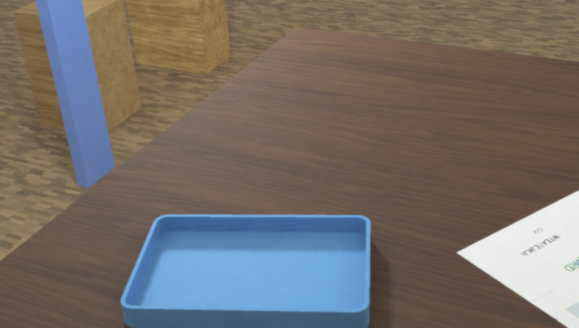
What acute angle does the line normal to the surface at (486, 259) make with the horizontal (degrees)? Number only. 90
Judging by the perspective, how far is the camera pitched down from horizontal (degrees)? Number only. 30
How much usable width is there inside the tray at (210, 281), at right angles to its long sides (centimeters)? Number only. 12
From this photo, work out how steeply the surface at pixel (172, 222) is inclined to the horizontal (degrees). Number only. 90
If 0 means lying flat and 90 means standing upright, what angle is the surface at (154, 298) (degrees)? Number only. 0
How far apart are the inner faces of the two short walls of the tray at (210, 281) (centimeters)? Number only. 18
